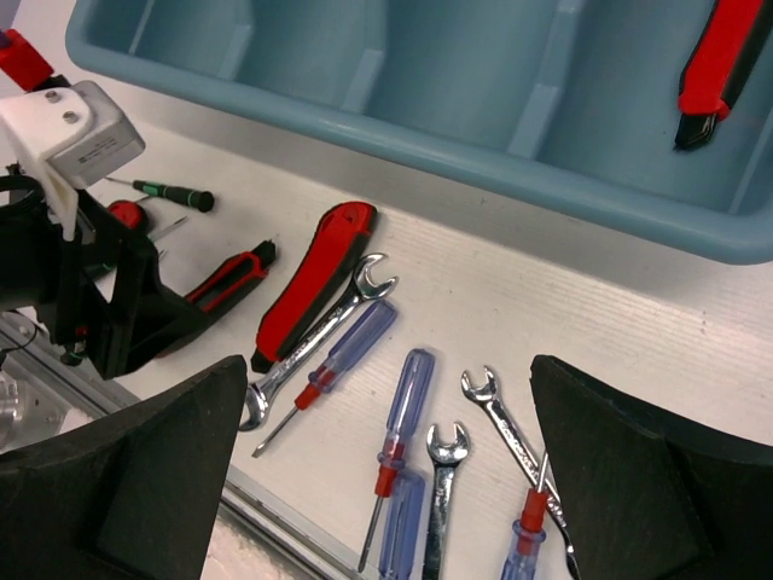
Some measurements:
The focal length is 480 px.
Q1. Which vertical edge of the frame is the closest one to the teal plastic tray at pixel (535, 102), left or right? Return JSON.
A1. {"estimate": "right"}

Q2. If the teal plastic tray at pixel (535, 102) were pushed to the right in the image, would it end up nearer the photo's centre? Return JSON.
A2. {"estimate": "no"}

